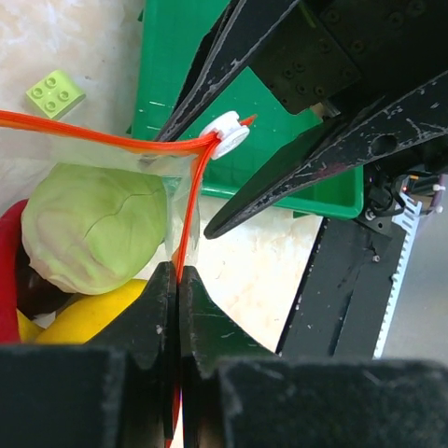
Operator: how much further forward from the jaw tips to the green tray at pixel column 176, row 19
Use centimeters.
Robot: 37.5
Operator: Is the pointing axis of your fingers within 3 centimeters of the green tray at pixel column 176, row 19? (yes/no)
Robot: no
